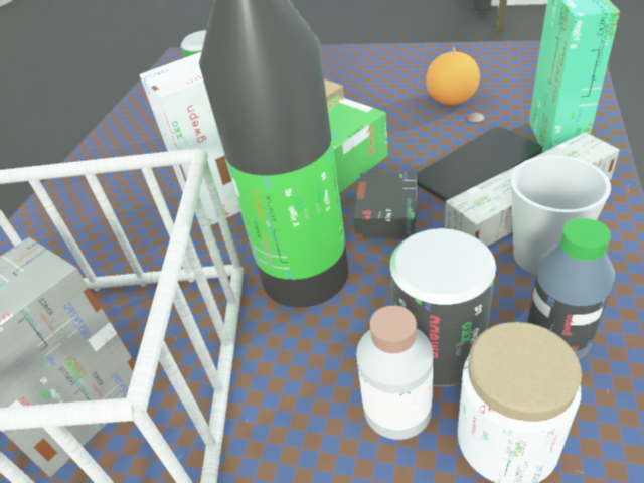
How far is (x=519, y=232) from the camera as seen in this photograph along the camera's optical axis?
49.8 centimetres

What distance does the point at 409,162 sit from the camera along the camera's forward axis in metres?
0.671

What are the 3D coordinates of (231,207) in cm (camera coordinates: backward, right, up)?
(-63.0, -10.3, 3.8)

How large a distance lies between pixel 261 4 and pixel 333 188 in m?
0.159

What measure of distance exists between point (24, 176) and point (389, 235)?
1.126 feet

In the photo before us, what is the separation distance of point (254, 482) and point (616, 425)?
0.882 ft

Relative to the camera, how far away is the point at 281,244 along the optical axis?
0.468 metres

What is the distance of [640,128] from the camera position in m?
1.891

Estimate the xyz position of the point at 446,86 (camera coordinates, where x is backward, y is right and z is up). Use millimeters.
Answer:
(-715, 161, 201)

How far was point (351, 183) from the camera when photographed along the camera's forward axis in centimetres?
65.2

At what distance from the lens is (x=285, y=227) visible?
0.455 metres

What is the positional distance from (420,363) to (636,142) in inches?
71.30

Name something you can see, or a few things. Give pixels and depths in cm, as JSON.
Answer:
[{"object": "can", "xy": [445, 294], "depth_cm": 37.2}, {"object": "phone", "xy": [477, 163], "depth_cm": 63.9}, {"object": "box", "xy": [54, 347], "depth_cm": 39.0}, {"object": "bottle", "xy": [574, 285], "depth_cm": 39.2}]

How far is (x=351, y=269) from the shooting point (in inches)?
21.75

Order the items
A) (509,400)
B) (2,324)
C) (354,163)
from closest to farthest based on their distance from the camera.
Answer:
(509,400) → (2,324) → (354,163)

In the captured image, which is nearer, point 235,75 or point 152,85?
point 235,75

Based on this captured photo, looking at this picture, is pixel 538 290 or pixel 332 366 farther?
pixel 332 366

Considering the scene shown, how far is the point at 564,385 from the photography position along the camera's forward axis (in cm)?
32.3
